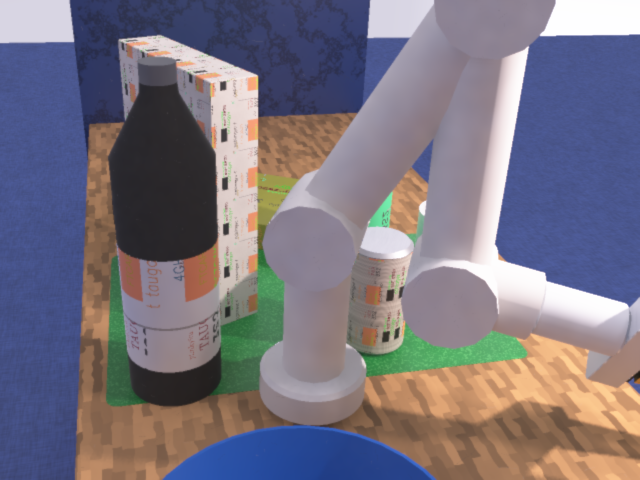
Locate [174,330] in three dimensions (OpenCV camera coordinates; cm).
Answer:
(-12.8, 7.9, 62.3)

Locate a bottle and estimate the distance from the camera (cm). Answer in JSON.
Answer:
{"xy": [167, 242], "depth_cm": 58.3}

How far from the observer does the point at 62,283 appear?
2069 millimetres

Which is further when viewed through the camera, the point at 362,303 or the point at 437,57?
the point at 362,303

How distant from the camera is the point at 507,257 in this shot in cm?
232.9

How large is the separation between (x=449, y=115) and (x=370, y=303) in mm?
253

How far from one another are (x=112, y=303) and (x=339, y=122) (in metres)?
0.743

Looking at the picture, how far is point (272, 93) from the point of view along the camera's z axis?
55.99 inches

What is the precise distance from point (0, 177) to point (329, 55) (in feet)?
5.938

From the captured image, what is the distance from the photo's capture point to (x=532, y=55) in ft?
16.438

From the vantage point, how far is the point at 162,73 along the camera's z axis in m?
0.548

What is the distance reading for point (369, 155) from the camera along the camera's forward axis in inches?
21.12

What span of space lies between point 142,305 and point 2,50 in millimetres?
4463

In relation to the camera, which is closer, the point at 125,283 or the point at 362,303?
the point at 125,283

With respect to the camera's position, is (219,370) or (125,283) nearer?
(125,283)

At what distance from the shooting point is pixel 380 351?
0.739m

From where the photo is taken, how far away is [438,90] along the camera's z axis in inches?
19.84

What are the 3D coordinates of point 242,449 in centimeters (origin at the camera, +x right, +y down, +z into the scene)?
(-6.2, 16.8, 56.8)
